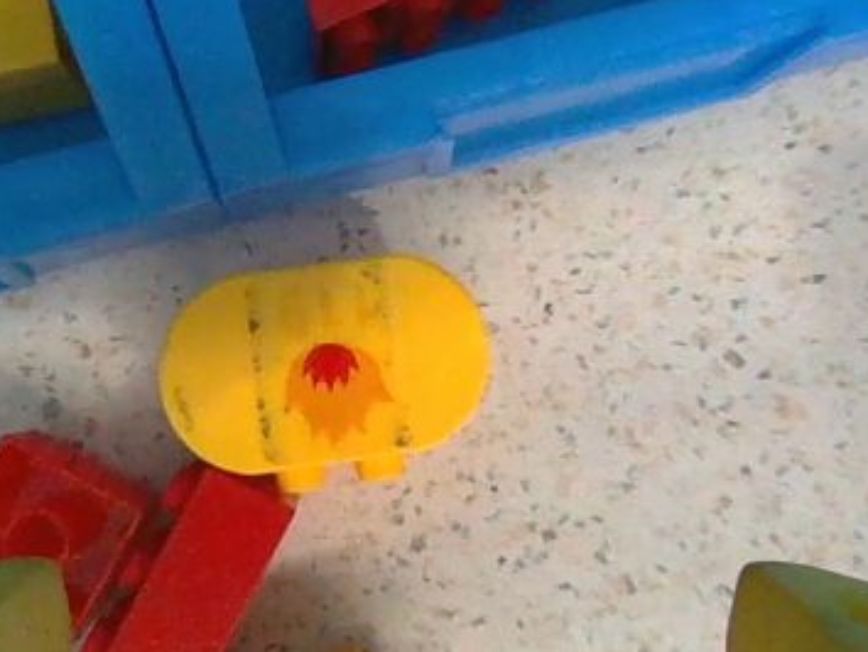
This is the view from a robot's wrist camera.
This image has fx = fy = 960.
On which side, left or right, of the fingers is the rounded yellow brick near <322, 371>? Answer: Left.
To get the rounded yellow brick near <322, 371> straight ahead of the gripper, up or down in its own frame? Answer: Down.
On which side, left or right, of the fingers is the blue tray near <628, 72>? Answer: Right.
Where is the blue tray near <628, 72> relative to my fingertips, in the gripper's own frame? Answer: Right by 0.040 meters, up by 0.027 meters and forward by 0.098 meters.
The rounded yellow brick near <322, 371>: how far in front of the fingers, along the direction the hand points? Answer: ~0.085 meters.
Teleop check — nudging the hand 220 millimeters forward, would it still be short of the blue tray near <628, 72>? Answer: No.
